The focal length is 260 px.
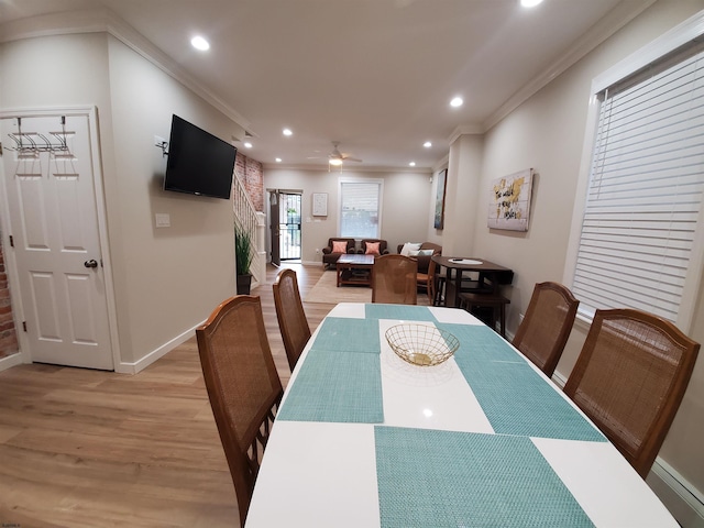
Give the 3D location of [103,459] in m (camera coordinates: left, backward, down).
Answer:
(1.35, -1.42, 1.06)

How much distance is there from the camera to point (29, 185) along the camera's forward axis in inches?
80.3

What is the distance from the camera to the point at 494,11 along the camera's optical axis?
1.72 m

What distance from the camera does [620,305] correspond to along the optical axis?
66.1 inches

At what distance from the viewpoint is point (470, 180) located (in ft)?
12.6

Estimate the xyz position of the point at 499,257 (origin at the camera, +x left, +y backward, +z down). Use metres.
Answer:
(-1.77, -3.12, -0.07)

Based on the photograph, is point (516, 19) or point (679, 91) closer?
point (679, 91)

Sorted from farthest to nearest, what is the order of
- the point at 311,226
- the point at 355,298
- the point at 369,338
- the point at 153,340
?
the point at 311,226 > the point at 355,298 > the point at 153,340 > the point at 369,338

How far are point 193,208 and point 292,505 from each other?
2.91 meters

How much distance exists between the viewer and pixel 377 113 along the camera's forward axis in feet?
11.1

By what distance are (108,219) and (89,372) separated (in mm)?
1285

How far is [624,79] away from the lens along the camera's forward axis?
5.49 feet

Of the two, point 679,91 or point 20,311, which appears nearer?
point 679,91

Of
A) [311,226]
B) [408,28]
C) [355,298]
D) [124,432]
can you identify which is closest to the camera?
[124,432]

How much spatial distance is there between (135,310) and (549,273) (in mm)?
3511

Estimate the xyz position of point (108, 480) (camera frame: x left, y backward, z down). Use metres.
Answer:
(1.23, -1.32, 1.09)

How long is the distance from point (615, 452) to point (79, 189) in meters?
3.22

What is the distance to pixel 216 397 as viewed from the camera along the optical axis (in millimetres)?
709

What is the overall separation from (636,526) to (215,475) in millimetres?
1630

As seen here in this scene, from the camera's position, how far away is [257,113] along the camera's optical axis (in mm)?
3449

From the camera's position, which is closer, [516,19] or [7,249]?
[516,19]

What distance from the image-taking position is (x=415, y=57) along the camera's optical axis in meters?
2.22

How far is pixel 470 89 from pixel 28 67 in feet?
12.3
